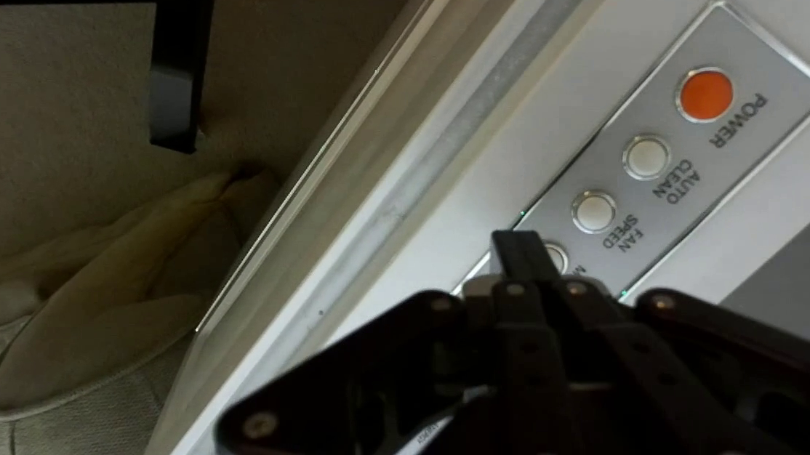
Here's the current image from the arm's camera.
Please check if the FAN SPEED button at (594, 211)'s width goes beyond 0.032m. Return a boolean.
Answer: False
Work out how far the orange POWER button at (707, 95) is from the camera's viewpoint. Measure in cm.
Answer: 17.2cm
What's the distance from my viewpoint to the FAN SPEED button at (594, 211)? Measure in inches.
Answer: 7.4in
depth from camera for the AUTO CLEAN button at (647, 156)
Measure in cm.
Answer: 18.1cm
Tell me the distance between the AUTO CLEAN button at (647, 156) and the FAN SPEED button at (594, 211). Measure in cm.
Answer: 2.6cm
